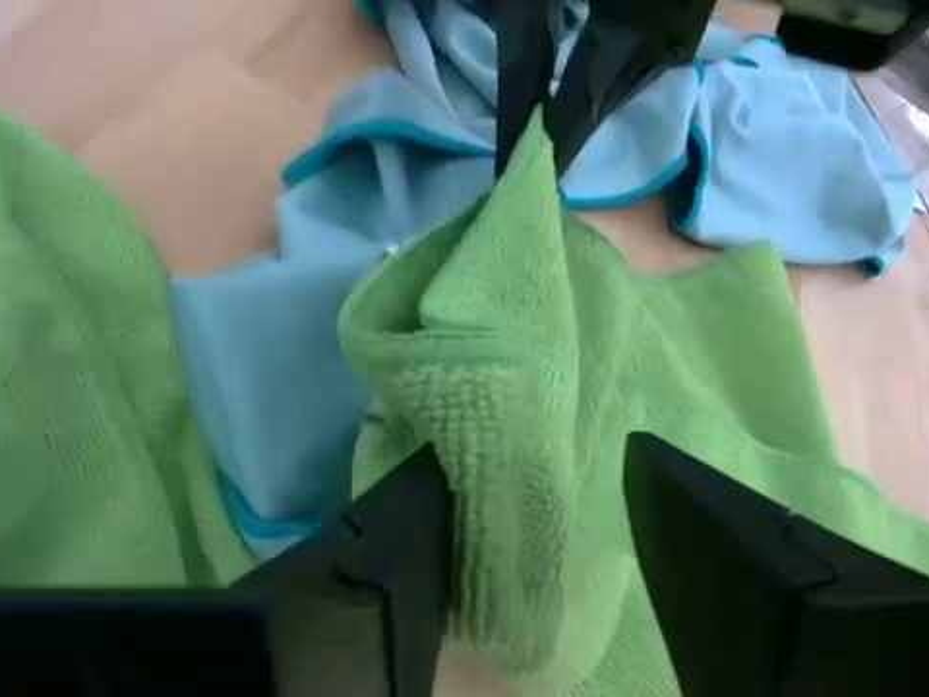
Prompt: Which way is the blue towel located at x=749, y=136, left or right of the gripper jaws?
Response: right

Prompt: How far are the fingers' ends from the green towel located at x=529, y=351?
Response: 1.9 cm

Prompt: To center the green cloth located at x=39, y=481 on the gripper's axis, what sideways and vertical motion is required?
Response: left by 11.8 cm; down by 2.7 cm

